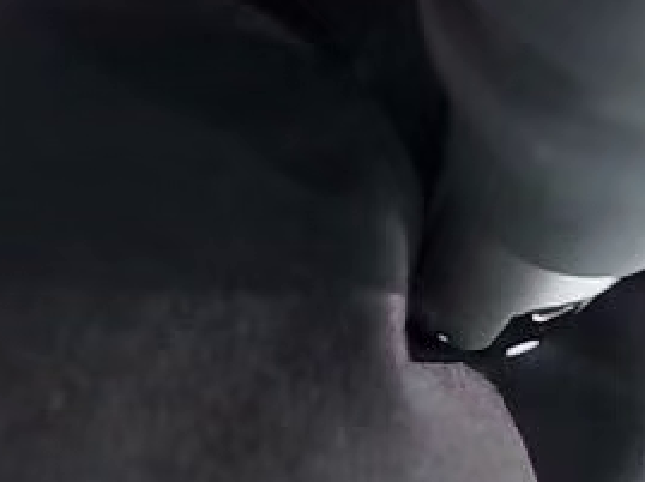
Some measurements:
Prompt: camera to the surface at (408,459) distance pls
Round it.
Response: Close to 7 centimetres.

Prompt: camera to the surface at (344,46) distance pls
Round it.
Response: Close to 11 centimetres.

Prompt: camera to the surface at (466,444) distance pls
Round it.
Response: Close to 9 centimetres.

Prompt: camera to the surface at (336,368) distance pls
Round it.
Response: Close to 7 centimetres.

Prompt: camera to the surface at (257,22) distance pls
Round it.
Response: Close to 11 centimetres.

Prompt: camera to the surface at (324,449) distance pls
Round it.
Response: Close to 6 centimetres.

